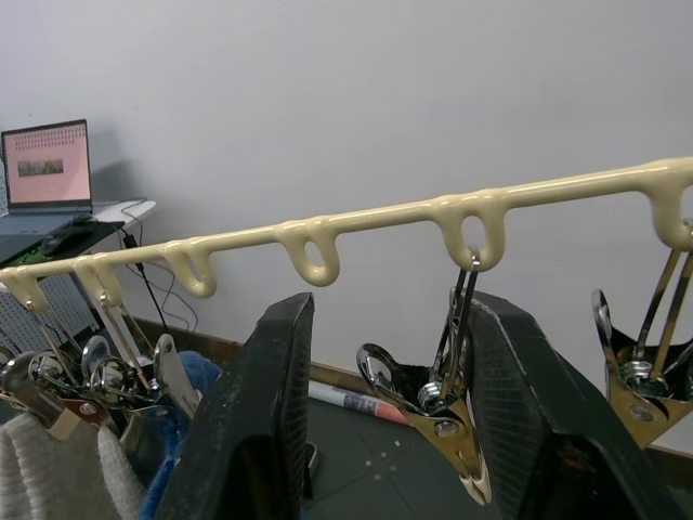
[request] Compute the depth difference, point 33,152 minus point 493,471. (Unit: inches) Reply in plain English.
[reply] By about 39.4 in.
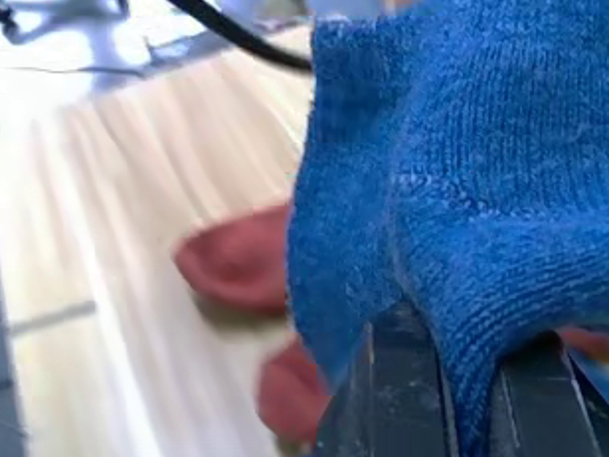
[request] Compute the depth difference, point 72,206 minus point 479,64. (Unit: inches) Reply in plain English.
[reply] By about 15.4 in.
